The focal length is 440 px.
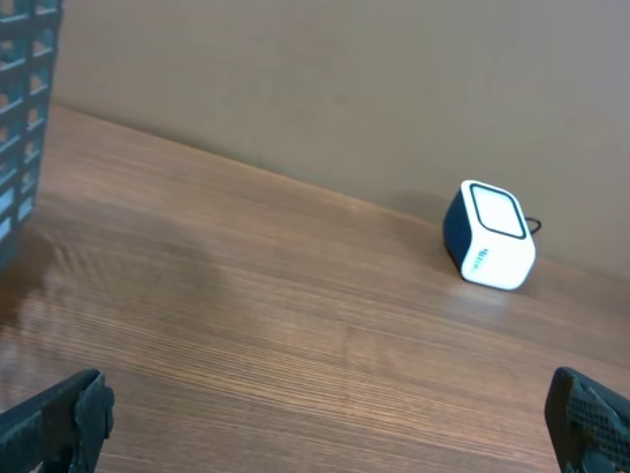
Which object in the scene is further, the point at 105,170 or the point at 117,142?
the point at 117,142

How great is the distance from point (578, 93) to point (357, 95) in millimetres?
293

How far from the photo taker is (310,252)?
470 mm

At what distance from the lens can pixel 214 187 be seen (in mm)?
528

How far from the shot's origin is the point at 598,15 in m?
0.517

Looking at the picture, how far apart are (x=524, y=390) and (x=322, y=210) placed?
1.004 feet

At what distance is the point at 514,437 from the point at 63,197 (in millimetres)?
449

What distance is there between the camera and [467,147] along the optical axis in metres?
0.608

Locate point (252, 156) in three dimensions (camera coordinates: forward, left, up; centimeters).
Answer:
(62.7, 8.9, 11.3)

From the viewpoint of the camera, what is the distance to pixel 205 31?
55.1 centimetres

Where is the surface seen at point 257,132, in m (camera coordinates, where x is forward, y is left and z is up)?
(0.611, 0.079, 0.144)

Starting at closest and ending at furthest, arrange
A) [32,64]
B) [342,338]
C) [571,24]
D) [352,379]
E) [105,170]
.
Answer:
[32,64]
[352,379]
[342,338]
[105,170]
[571,24]

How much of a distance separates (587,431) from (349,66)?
0.549 metres

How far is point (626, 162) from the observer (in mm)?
605

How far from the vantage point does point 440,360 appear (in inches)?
15.24

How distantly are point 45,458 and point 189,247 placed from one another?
34.6 cm

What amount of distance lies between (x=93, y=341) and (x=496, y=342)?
1.189 ft

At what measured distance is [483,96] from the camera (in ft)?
1.878

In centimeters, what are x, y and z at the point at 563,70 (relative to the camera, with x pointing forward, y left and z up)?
(55.1, -32.2, 21.5)

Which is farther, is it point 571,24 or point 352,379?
point 571,24

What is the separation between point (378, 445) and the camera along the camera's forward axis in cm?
29.3

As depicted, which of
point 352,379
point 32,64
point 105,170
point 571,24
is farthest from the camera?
point 571,24

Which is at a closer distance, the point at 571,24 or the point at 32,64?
the point at 32,64
